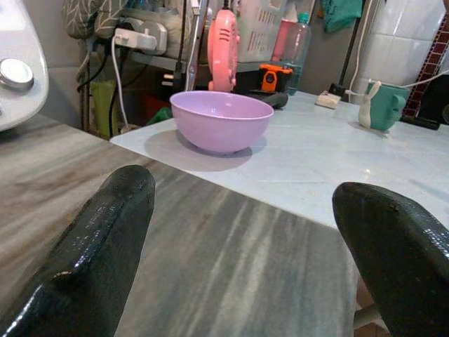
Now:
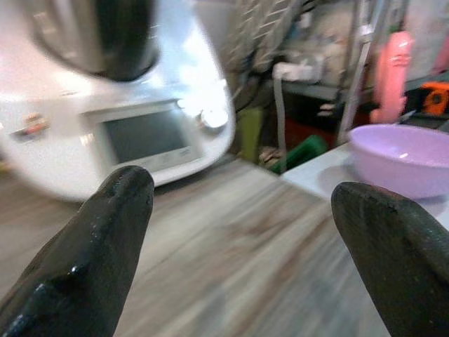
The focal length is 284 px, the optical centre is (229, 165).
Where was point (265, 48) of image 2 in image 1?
[104, 12]
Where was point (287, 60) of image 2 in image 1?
[131, 28]
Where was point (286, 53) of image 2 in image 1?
[130, 21]
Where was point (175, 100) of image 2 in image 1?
out of view
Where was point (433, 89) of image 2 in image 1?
[267, 70]
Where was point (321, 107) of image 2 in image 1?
[164, 77]
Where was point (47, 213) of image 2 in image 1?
out of view
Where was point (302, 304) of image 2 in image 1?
hidden
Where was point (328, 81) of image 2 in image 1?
[172, 54]
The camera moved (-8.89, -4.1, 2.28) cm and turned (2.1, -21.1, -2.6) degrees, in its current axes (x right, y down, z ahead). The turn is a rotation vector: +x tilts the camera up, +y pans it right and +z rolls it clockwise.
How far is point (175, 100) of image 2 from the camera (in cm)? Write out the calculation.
Match in image 1: out of view, so can't triangulate
Depth by eye ≈ 37.3 cm
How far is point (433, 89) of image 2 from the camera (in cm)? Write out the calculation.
Match in image 1: (267, 70)
Lens distortion: small
Without the rotation = (267, 70) rotated by (-2.1, 21.1, 2.6) degrees = (388, 74)
Shift in x = 388 − 433 = -45 px
Pixels from centre = 388 − 229 = 159 px
Depth = (focal length × move right − pixels from centre × move ahead) / shift = (284 × (-8.89) − 159 × 2.28) / (-45) = (-2524.76 − 362.52) / (-45) = -2887.28 / (-45) = 64.2 cm
